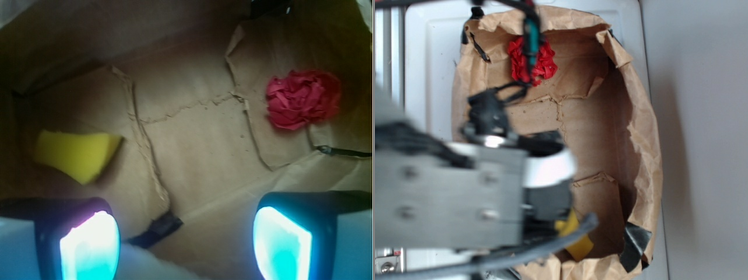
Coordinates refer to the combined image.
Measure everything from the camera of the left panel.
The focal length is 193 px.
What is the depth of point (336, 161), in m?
0.163
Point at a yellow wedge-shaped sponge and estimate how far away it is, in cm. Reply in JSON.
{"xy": [76, 155], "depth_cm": 16.6}
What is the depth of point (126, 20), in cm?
17.3
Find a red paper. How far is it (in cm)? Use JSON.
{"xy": [303, 98], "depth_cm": 16.9}
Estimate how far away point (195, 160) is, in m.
0.197
